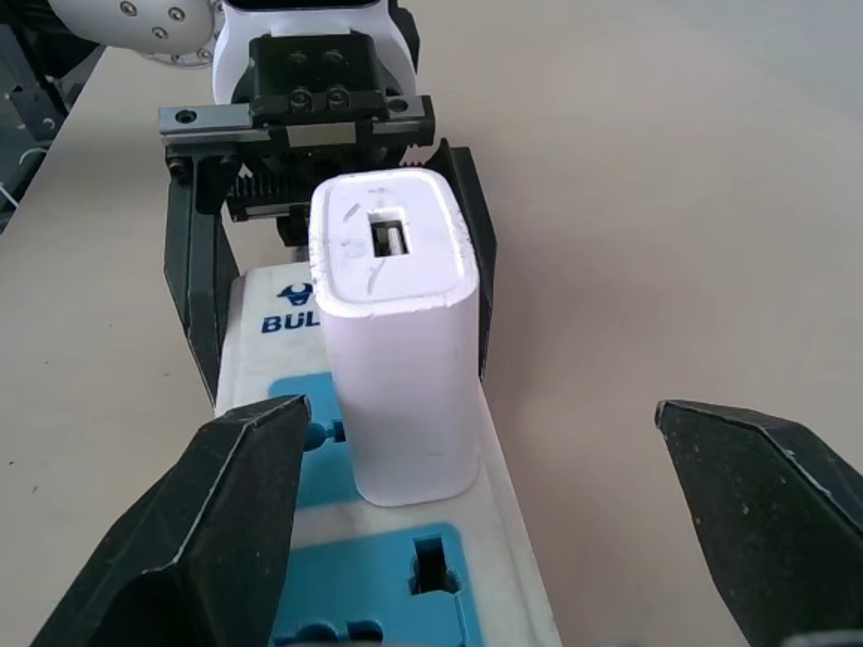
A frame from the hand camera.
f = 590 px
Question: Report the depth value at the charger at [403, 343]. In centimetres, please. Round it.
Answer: Maybe 9 centimetres.

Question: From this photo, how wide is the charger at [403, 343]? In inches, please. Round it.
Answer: 1 inch wide.

